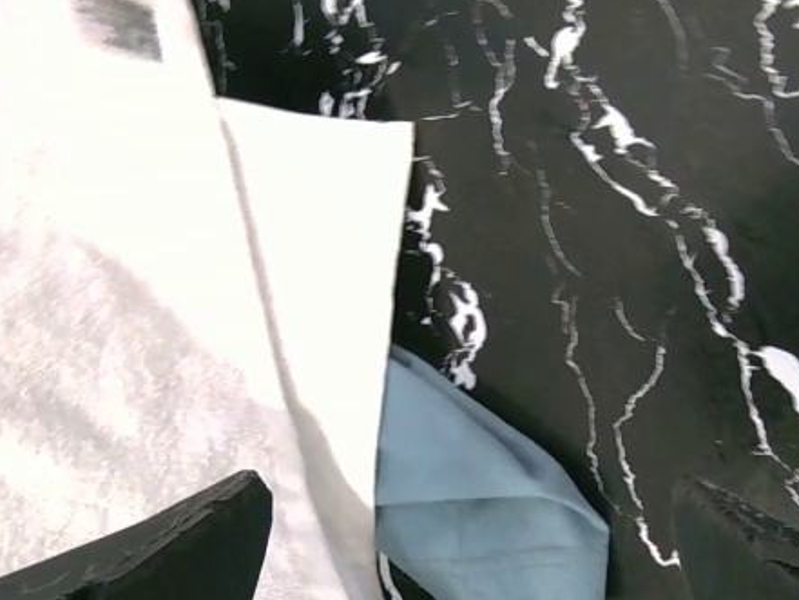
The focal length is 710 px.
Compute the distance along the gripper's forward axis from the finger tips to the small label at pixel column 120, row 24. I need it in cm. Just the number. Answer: 20.6
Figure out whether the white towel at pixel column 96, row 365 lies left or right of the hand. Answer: left
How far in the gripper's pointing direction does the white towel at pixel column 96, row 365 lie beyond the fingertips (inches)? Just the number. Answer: 3.0
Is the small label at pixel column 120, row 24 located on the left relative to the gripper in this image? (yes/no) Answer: Yes
